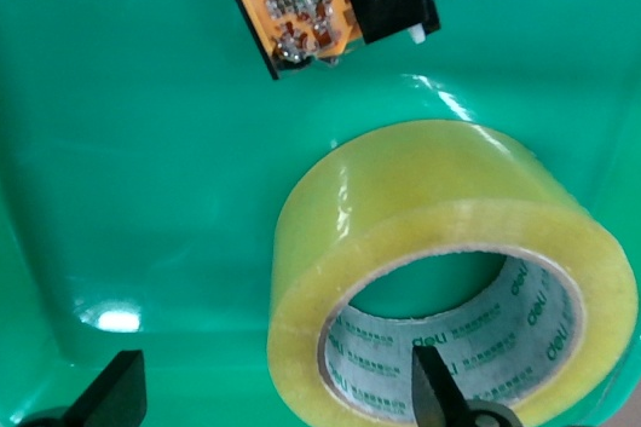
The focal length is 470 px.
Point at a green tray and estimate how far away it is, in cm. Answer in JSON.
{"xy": [114, 157], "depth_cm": 15.5}
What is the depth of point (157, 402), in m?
0.201
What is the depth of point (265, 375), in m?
0.207
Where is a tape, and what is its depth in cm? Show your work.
Pixel: (415, 191)
Edge pixels: (272, 286), (635, 286)
Apparent size = 635 - 272 = 363 px
True size ≈ 10.3 cm
Distance from the camera = focal length · true size / apparent size = 470 · 10.3 / 363 = 13.3 cm
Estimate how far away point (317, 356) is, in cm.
14.1
